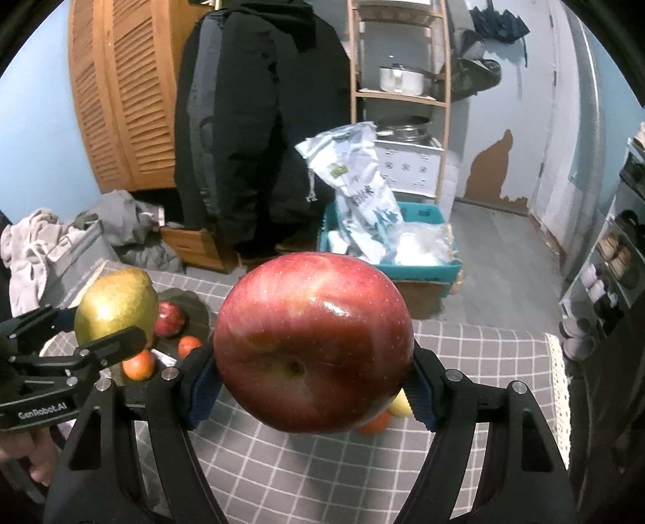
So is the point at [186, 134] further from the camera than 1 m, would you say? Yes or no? No
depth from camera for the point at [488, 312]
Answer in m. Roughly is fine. Approximately 0.80 m
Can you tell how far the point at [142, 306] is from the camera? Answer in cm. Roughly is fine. Approximately 14 cm
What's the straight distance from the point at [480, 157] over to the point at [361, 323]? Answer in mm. Approximately 1713 mm
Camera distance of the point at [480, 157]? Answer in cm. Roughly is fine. Approximately 123 cm
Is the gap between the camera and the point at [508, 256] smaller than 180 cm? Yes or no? Yes
